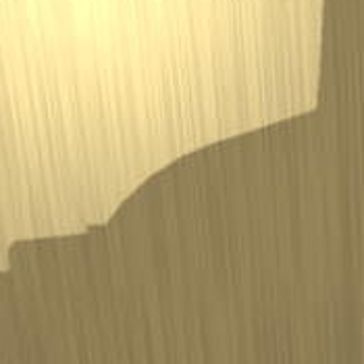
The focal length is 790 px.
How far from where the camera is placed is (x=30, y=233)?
0.14 meters

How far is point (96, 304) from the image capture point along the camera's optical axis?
0.473 ft

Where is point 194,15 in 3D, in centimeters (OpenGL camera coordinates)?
(0.2, 2.7, -12.7)

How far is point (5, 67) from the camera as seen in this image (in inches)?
5.16

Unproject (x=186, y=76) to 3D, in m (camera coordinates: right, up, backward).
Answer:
(0.001, 0.018, -0.131)

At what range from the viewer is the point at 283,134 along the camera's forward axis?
0.438 ft

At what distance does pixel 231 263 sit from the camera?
0.463 ft

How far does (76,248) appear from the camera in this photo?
141 millimetres

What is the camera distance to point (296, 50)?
0.13 m

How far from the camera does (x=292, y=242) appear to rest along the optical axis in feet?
0.46

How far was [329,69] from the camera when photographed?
0.13 m
